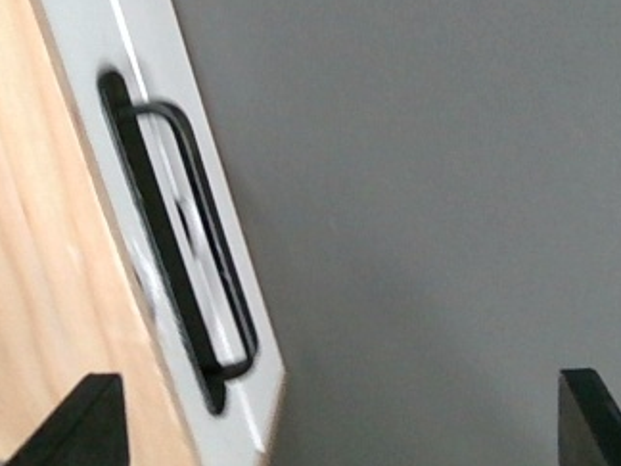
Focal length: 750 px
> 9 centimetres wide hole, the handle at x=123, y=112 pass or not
Yep.
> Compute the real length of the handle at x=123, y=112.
166 millimetres.
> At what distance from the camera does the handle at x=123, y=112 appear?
380 millimetres.
